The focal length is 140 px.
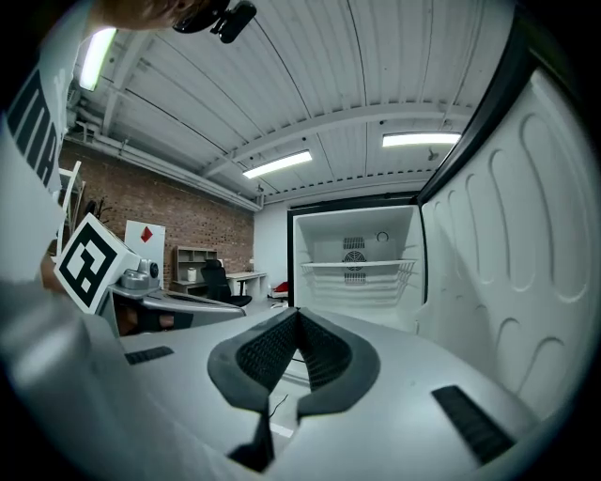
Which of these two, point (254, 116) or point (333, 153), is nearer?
point (254, 116)

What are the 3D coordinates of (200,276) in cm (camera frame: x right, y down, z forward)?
(-181.9, 71.4, 228.3)

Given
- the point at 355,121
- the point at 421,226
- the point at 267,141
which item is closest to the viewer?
the point at 421,226

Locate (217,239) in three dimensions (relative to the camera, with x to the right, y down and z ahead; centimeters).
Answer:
(-183.4, 1.7, 295.6)

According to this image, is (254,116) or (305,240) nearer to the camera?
(305,240)

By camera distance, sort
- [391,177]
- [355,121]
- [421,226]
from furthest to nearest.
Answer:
[391,177], [355,121], [421,226]

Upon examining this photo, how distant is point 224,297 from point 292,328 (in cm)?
233.1

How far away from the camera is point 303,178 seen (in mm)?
3106

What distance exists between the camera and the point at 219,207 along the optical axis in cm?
303.6

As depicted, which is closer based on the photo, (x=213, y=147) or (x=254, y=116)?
(x=254, y=116)

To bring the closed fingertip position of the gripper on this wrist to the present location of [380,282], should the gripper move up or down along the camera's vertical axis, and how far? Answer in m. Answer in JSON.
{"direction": "down", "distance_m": 0.127}

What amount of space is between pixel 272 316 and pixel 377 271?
0.559m

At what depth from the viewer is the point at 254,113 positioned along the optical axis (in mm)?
1413

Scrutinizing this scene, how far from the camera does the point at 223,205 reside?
3.158 metres

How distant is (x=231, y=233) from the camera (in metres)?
3.346

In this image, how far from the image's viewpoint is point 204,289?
2.427m

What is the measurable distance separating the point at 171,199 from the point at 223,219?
1.285 m

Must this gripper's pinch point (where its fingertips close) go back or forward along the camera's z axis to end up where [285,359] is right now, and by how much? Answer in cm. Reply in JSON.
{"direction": "back", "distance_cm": 2.1}

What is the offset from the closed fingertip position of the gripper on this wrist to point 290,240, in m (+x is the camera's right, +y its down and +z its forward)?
(-0.018, -0.048, 0.343)

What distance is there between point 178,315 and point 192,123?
2472 mm

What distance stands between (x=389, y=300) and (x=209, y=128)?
8.677 ft

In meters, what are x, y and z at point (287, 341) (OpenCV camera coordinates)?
(-0.008, 0.075, 0.089)

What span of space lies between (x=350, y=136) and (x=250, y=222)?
3304 mm

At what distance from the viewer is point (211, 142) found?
1.797m

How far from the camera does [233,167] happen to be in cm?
246.8

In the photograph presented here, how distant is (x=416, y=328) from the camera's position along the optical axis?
24.0 cm

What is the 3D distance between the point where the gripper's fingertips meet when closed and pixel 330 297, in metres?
0.536
